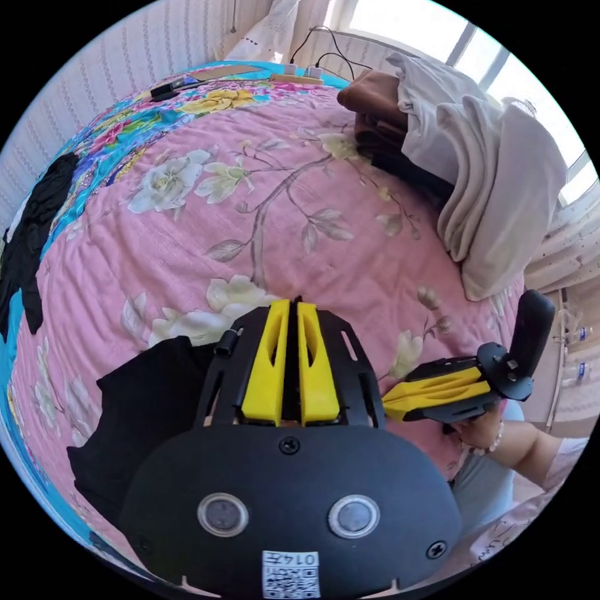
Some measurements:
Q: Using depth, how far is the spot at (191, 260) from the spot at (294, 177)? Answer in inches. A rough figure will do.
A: ~8 in.
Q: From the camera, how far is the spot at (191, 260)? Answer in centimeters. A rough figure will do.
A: ~20 cm.
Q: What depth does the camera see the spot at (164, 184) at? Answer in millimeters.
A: ~208 mm.
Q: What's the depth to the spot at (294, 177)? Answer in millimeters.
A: ~250 mm.
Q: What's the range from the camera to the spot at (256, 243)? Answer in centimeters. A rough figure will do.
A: ~22 cm.
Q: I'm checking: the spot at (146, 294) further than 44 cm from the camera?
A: No.
